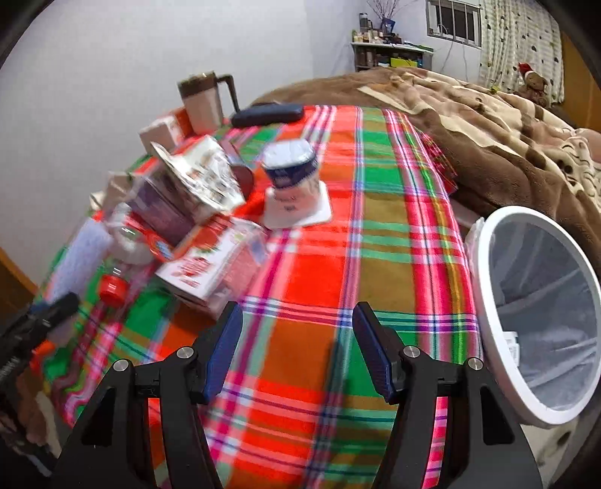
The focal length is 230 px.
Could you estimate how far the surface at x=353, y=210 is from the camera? 210 mm.
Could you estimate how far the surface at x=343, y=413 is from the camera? 107 mm.
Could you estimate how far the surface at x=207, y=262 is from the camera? 153 mm.
